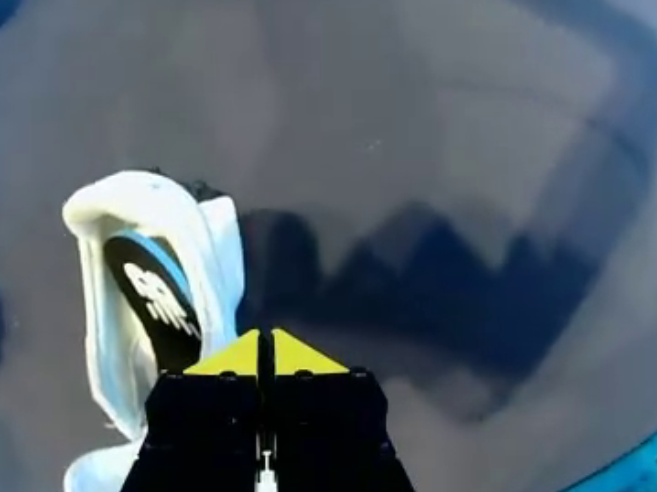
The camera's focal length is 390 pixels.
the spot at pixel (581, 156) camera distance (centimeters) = 29.3
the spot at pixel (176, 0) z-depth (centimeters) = 27.6
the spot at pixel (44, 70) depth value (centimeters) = 26.8
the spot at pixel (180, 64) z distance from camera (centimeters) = 27.6
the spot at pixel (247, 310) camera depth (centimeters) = 27.5
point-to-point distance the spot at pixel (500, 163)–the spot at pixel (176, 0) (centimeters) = 31.6
